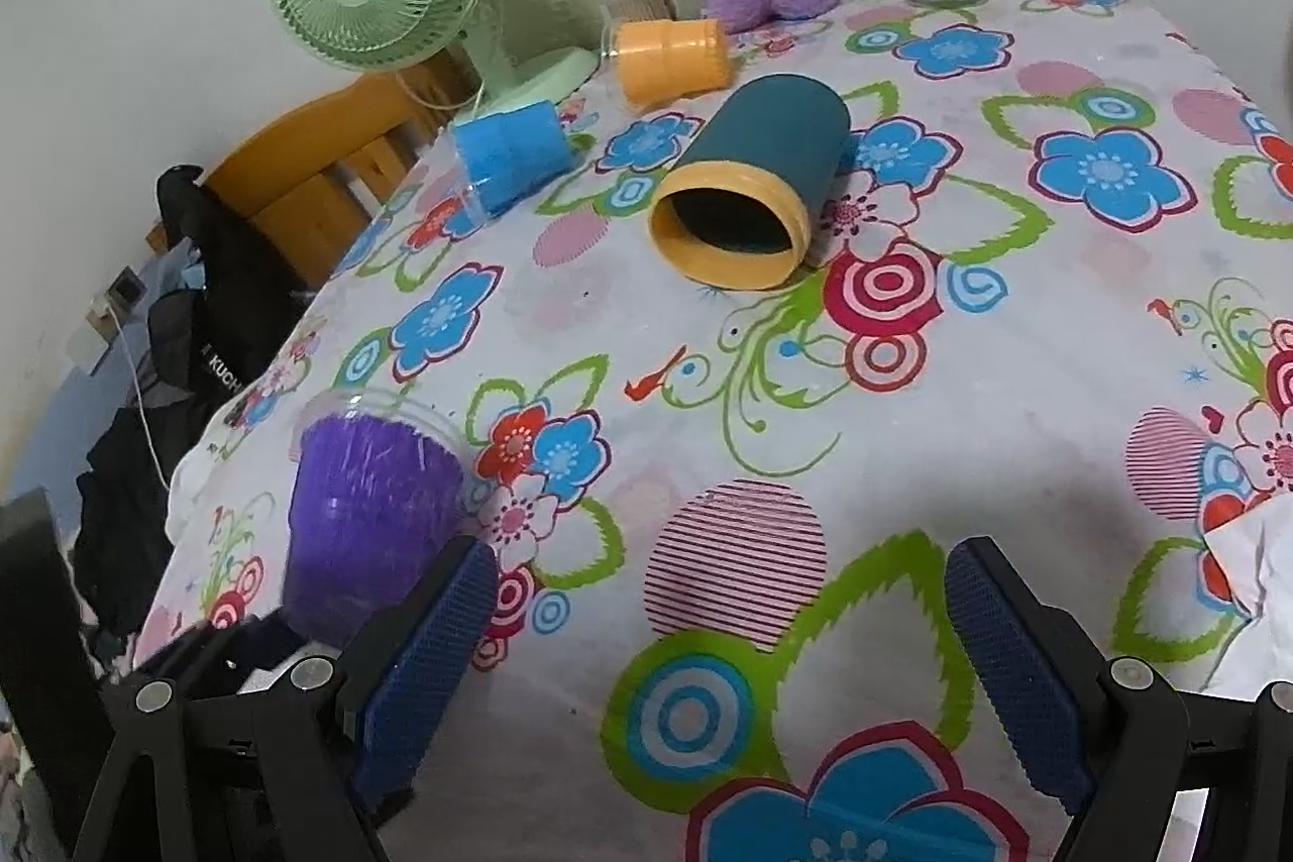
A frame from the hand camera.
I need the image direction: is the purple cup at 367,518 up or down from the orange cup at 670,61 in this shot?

down

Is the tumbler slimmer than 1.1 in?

no

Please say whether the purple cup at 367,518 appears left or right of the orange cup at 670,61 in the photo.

left

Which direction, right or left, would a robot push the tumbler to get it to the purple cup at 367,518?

left

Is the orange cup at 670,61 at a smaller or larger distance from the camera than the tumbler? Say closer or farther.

farther

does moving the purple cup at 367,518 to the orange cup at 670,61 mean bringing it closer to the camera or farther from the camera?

farther

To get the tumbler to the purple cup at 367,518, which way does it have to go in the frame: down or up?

down

